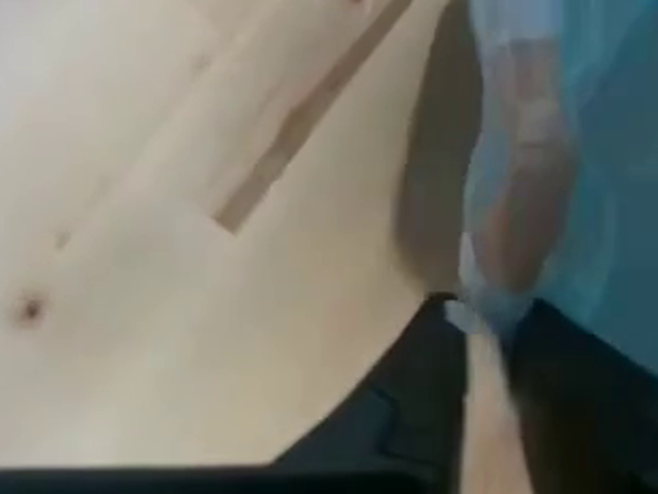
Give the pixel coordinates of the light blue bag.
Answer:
(480,303)

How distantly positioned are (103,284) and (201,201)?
0.040m

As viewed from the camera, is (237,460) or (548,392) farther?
(237,460)

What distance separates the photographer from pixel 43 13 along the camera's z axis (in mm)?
227

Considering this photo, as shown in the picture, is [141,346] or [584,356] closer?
[584,356]

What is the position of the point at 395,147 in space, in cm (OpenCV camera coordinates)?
(2.5, -3.7, 25.4)

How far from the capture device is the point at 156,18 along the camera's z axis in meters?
0.234

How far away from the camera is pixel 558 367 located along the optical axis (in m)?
0.078

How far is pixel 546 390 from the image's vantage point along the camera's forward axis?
78 mm

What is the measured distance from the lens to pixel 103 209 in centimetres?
23.4

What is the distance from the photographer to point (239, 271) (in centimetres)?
24.4

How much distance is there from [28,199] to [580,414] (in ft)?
0.665

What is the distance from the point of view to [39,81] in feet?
0.748

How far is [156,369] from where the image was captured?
0.788 ft

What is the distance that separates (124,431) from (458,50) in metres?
0.178

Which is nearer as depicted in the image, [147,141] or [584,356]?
[584,356]

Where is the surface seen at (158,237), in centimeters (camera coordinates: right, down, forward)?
(-5.5, -0.3, 23.8)

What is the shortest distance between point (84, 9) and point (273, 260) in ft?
0.333
